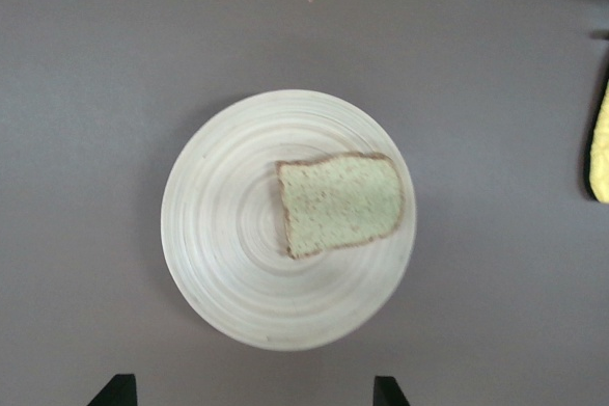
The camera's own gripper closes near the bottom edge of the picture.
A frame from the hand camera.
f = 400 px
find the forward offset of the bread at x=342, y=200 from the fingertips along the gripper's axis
Looks like 0.321m.

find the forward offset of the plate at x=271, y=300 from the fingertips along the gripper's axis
Looks like 0.337m.

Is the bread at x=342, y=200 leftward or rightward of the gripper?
right

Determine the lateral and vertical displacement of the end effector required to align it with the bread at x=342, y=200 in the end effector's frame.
It's 0.084m to the right and 0.089m up in the gripper's frame.

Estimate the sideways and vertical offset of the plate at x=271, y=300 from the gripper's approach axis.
You'd move 0.002m to the left and 0.034m down.

